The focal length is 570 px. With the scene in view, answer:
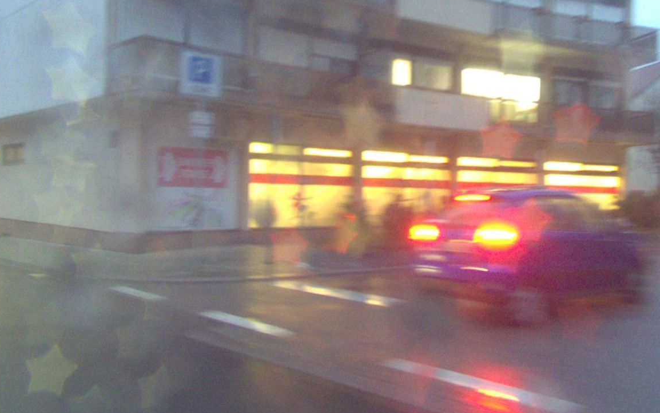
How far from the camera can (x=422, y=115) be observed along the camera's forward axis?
17.0 meters

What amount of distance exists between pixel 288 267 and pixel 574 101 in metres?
15.4

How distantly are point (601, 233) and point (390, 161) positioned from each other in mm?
12219

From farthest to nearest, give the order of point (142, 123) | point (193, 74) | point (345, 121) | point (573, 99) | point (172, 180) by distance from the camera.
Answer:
point (573, 99), point (345, 121), point (172, 180), point (142, 123), point (193, 74)

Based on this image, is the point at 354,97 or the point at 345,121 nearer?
the point at 345,121

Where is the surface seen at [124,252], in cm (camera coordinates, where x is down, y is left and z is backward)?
(109, 503, -1404)

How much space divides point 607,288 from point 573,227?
959 mm

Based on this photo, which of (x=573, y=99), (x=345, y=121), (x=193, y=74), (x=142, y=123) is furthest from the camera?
(x=573, y=99)

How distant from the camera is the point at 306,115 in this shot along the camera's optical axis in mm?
14918

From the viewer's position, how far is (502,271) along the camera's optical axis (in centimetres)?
589

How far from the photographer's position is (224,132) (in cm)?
1477

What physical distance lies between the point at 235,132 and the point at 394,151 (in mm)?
6034

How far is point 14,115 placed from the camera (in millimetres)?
16990

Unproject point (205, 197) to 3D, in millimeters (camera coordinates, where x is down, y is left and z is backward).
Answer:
(-222, 3306, -15180)

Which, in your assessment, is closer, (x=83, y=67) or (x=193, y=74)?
(x=193, y=74)

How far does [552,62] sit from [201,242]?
14.7 meters

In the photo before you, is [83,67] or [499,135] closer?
[83,67]

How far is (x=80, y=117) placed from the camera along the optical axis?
15849mm

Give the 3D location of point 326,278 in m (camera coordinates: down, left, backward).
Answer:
(1.34, 0.06, -11.06)

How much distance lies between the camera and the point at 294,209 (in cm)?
1701

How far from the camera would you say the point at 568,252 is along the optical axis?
249 inches

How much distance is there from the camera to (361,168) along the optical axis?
17918mm

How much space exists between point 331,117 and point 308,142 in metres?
1.97
